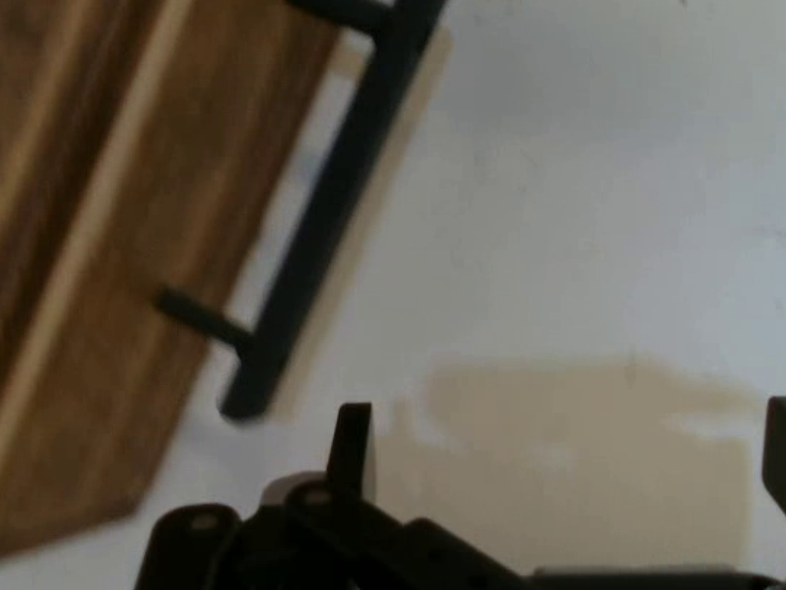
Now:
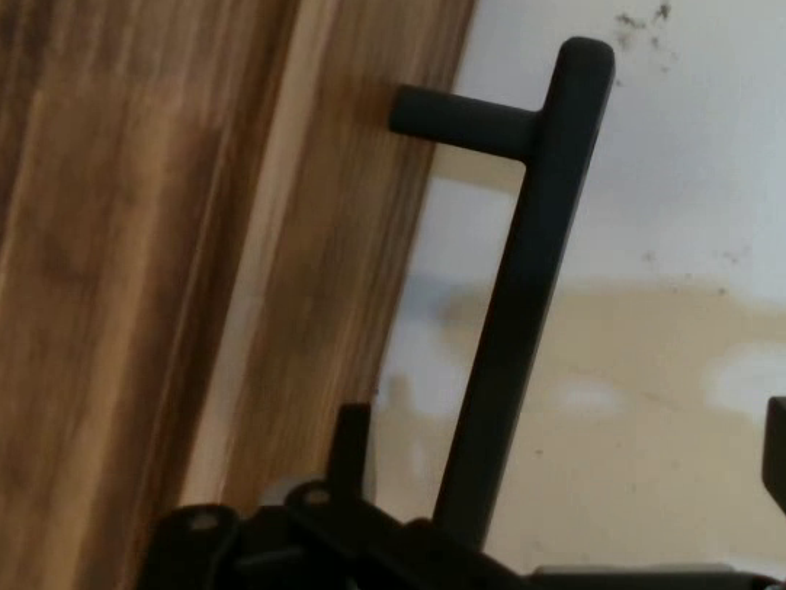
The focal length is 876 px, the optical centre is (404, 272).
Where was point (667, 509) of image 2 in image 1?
[453, 345]
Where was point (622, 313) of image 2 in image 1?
[449, 193]
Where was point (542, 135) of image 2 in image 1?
[391, 22]
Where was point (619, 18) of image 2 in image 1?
out of view
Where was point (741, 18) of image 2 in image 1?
out of view
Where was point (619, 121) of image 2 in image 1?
[473, 46]
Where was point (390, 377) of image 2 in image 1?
[266, 221]
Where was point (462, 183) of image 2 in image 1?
[350, 78]
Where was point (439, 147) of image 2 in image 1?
[336, 42]
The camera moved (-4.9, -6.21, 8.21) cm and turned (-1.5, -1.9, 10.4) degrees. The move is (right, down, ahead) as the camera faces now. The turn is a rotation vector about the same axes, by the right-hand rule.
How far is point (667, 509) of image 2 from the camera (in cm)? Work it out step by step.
Match in image 1: (453, 345)
Lens distortion: small
Corrected for the turn = (453, 345) rotated by (1.5, 1.9, -10.4) degrees = (492, 310)
Parallax in y = 310 - 509 = -199 px
Pixels from centre = 310 - 272 = 38 px
Depth = (focal length · move down - pixels from centre · move ahead) / parallax = (876 · (-6.21) - 38 · 8.21) / (-199) = (-5439.96 - 311.98) / (-199) = -5751.94 / (-199) = 28.9 cm
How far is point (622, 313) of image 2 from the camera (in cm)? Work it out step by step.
Match in image 1: (449, 193)
Lens distortion: small
Corrected for the turn = (449, 193) rotated by (1.5, 1.9, -10.4) degrees = (461, 160)
Parallax in x = 461 - 622 = -161 px
Pixels from centre = 461 - 404 = 57 px
Depth = (focal length · move right - pixels from centre · move ahead) / parallax = (876 · (-4.9) - 57 · 8.21) / (-161) = (-4292.4 - 467.97) / (-161) = -4760.37 / (-161) = 29.6 cm
